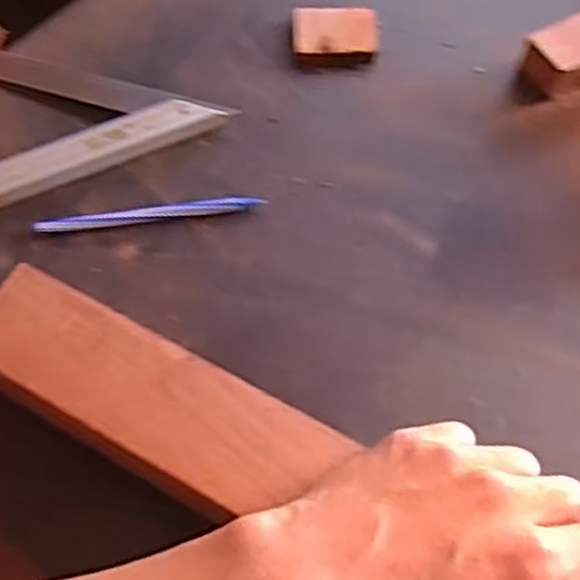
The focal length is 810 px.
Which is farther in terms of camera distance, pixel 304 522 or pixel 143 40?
pixel 143 40

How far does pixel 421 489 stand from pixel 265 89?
0.300 meters

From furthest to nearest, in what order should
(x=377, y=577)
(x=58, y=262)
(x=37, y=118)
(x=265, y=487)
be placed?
(x=37, y=118) > (x=58, y=262) > (x=265, y=487) > (x=377, y=577)

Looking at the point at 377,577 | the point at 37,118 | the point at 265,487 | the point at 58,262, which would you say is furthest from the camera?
the point at 37,118

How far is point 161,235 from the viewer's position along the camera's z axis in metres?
0.489

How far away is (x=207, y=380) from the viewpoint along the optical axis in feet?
1.276

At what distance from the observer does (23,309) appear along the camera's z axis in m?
0.398

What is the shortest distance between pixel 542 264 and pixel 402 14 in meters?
0.206

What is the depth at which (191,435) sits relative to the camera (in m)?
0.378

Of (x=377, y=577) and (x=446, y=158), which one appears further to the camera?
(x=446, y=158)

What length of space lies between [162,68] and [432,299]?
242 millimetres

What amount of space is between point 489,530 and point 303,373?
0.493 ft

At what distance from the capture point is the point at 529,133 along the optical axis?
538mm

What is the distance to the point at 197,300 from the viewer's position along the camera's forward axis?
1.529ft

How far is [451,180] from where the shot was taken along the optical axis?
1.690 feet

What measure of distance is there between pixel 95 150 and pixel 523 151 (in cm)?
27.3

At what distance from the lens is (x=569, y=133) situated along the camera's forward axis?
0.539 meters

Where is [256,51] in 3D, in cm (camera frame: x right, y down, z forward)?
(-2.3, -16.6, 55.2)

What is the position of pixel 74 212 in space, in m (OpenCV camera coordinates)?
(-0.134, -0.048, 0.489)

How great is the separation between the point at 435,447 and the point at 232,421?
91 mm

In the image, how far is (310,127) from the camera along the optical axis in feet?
1.724

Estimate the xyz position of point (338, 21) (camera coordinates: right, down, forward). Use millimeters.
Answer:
(34, -188, 558)

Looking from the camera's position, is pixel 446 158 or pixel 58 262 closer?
pixel 58 262
